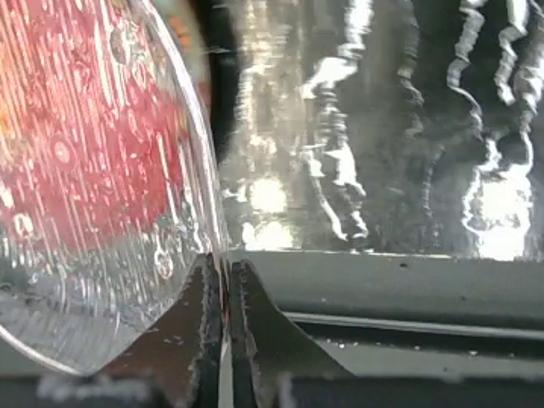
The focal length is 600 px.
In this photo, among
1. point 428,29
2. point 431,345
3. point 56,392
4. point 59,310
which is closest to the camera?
point 56,392

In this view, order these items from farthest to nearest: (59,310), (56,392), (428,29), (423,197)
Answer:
(423,197) → (428,29) → (59,310) → (56,392)

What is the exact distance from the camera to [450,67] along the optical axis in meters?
0.221

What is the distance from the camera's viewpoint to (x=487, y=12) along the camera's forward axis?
21.1 centimetres

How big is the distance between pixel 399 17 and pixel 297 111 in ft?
0.176

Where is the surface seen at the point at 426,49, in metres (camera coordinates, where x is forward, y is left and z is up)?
(0.222, -0.057, 0.057)

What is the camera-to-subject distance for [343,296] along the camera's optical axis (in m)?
0.272

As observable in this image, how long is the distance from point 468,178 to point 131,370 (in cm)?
18.3

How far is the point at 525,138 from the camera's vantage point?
22.2 cm

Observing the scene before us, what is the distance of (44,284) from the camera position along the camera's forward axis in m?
0.198

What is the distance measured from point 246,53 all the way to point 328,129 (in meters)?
0.046

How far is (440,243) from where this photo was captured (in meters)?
0.246

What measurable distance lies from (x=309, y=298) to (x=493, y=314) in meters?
0.079

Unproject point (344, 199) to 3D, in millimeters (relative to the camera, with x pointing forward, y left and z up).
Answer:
(252, -30, 2)

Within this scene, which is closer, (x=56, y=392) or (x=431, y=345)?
(x=56, y=392)

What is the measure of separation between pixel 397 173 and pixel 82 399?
21.8 centimetres

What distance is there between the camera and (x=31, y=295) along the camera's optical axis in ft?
0.648

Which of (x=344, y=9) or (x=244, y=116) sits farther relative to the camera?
(x=244, y=116)

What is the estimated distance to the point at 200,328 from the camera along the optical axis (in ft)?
0.319

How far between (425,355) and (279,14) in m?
0.158

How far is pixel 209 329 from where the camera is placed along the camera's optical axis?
9.7 cm

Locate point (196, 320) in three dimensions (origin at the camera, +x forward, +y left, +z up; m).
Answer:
(0.100, 0.013, -0.020)
